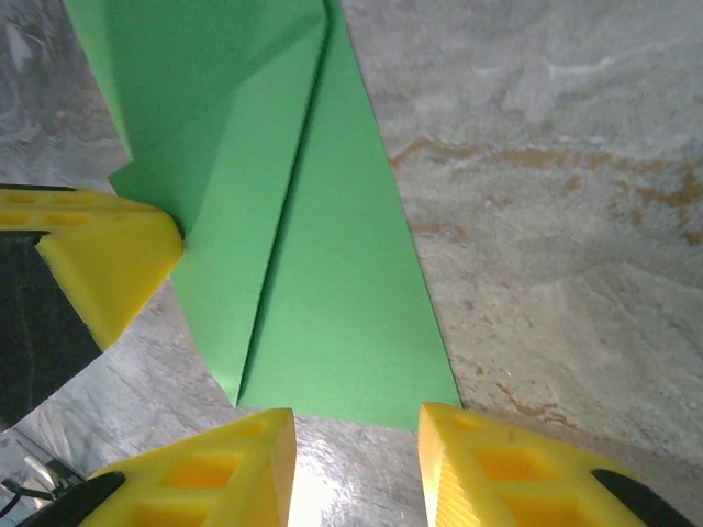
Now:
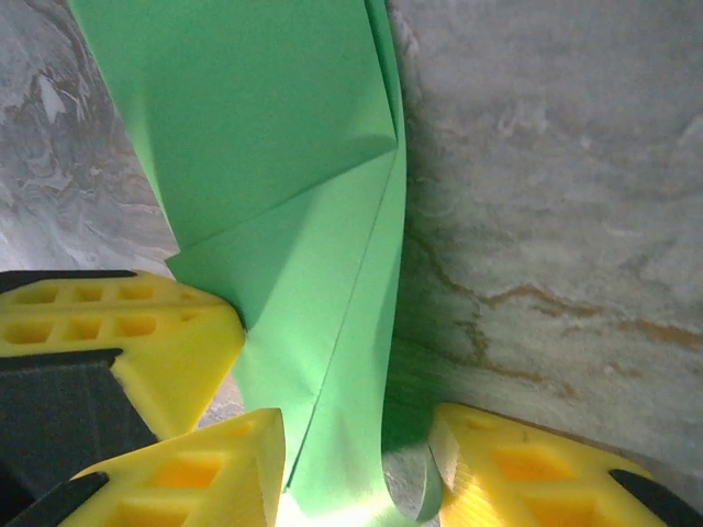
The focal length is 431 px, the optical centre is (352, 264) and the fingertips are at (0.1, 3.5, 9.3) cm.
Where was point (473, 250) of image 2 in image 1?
[378, 116]
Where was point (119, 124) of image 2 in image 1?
[82, 58]
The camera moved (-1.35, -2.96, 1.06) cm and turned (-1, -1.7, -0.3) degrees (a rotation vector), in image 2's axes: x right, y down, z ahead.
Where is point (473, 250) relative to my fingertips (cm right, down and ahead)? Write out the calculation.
Match in image 1: (378, 116)
Lens distortion: small
Without the rotation = (378, 116) rotated by (1, 1.7, 0.3) degrees = (392, 107)
Parallax in y = 107 - 250 = -143 px
Pixels from centre = 107 - 264 = -157 px
Depth = (focal length * move down - pixels from centre * move ahead) / parallax = (431 * (-2.96) - (-157) * 1.06) / (-143) = (-1275.76 - (-166.42)) / (-143) = -1109.34 / (-143) = 7.8 cm
Right of the camera = (x - centre x) * depth / focal length = (473 - 352) * 7.8 / 431 = 2.2 cm
Down from the camera = (y - centre y) * depth / focal length = (250 - 264) * 7.8 / 431 = -0.3 cm
From the fingertips = (right, down, depth) - fingertips = (2.2, -0.3, 7.8) - (0.1, 3.5, 9.3) = (2.1, -3.8, -1.5) cm
Between the fingers? no
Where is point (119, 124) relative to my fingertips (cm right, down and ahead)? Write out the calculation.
Match in image 1: (82, 58)
Lens distortion: small
Without the rotation = (82, 58) rotated by (1, 1.7, 0.3) degrees = (98, 51)
Parallax in y = 51 - 124 = -73 px
Pixels from centre = 51 - 264 = -213 px
Depth = (focal length * move down - pixels from centre * move ahead) / parallax = (431 * (-2.96) - (-213) * 1.06) / (-73) = (-1275.76 - (-225.78)) / (-73) = -1049.98 / (-73) = 14.4 cm
Right of the camera = (x - centre x) * depth / focal length = (119 - 352) * 14.4 / 431 = -7.8 cm
Down from the camera = (y - centre y) * depth / focal length = (124 - 264) * 14.4 / 431 = -4.7 cm
From the fingertips = (right, down, depth) - fingertips = (-7.8, -4.7, 14.4) - (0.1, 3.5, 9.3) = (-7.9, -8.2, 5.1) cm
Between the fingers? no
